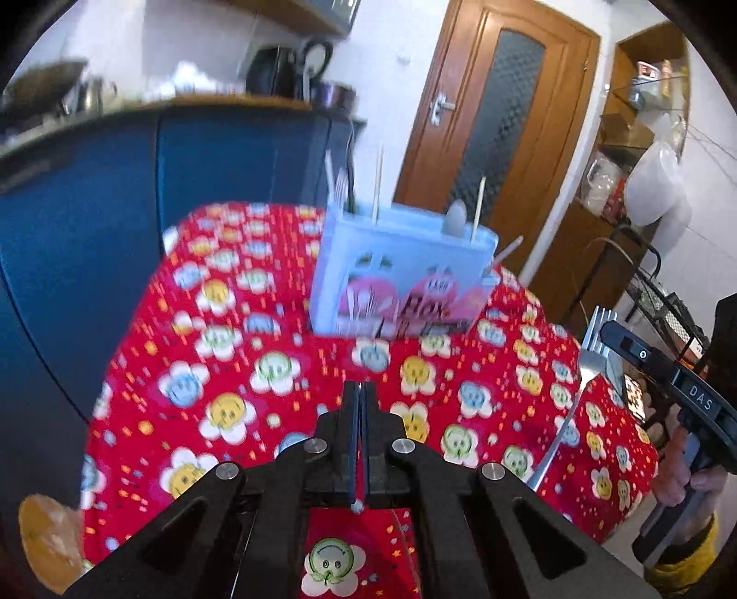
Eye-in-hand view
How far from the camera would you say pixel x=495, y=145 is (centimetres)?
117.7 centimetres

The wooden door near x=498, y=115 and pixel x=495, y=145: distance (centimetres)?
17.2 centimetres

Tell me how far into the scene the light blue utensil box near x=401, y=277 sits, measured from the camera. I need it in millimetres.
235 millimetres

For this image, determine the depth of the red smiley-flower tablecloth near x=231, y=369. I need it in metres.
0.202 metres

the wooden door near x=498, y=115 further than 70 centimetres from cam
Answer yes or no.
yes

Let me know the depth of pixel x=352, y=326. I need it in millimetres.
259 millimetres

